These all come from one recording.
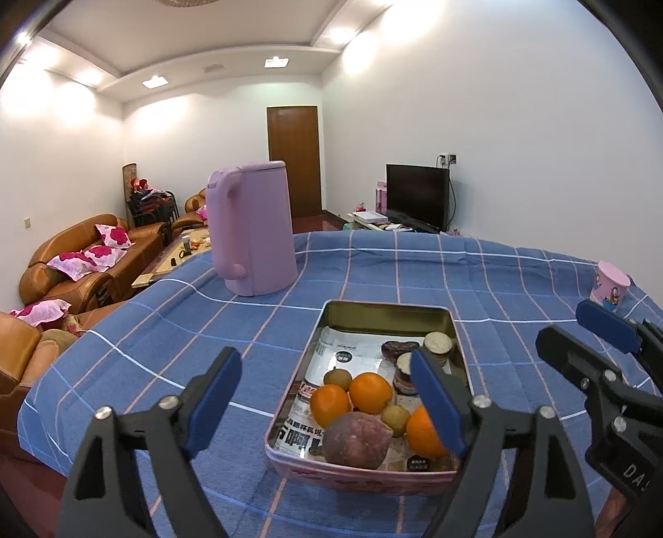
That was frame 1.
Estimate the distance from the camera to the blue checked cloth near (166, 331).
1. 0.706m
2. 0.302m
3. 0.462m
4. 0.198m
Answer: 2
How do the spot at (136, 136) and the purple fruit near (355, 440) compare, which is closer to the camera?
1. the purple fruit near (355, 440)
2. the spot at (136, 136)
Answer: 1
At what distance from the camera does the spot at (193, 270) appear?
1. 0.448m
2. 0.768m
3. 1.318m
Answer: 1
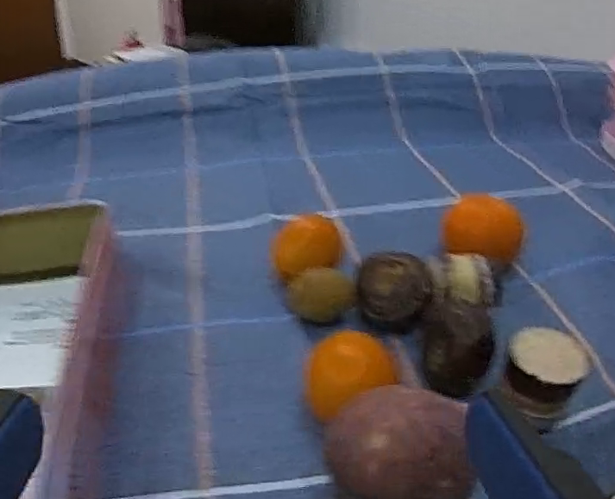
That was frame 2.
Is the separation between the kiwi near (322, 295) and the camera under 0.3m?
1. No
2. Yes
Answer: 2
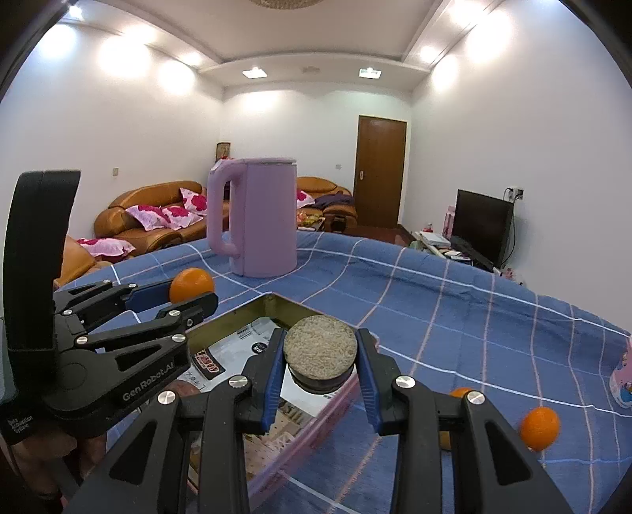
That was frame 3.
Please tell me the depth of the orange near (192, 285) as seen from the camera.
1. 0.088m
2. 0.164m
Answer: 2
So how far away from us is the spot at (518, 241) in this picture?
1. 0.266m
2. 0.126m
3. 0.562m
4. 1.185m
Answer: 4
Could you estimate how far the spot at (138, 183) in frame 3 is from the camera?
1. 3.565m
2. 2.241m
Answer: 2
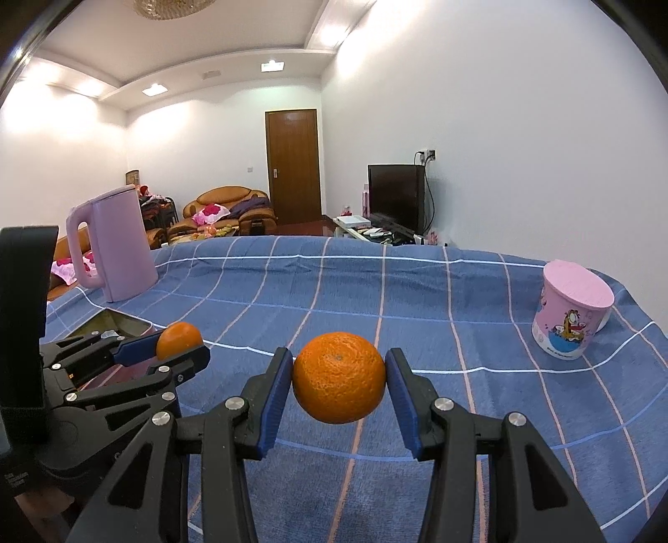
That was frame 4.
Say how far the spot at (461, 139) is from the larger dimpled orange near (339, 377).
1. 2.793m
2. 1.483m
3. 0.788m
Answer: 2
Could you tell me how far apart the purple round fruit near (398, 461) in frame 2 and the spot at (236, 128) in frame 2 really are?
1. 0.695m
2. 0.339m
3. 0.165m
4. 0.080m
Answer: 2
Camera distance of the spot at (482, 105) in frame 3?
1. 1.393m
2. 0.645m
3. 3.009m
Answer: 1
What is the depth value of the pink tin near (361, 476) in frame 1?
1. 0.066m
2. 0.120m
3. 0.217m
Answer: 2
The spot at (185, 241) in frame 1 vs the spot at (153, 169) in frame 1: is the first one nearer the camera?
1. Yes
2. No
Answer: 1
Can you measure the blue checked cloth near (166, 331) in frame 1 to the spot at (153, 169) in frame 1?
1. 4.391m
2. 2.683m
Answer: 1
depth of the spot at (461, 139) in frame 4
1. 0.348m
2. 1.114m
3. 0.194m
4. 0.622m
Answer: 2
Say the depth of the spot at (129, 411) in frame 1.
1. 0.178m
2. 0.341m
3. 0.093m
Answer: 1
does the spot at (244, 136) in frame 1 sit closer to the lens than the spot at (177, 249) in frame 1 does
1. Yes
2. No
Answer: 2
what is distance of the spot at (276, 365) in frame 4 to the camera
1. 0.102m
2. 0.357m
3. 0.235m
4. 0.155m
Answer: 1
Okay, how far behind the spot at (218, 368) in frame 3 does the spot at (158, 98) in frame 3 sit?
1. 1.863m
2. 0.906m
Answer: 1
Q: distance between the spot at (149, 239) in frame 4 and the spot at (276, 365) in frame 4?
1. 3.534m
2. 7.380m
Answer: 1
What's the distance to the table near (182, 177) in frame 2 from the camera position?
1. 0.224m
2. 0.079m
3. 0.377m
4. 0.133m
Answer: 3
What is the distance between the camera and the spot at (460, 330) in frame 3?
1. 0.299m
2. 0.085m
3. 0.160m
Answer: 1
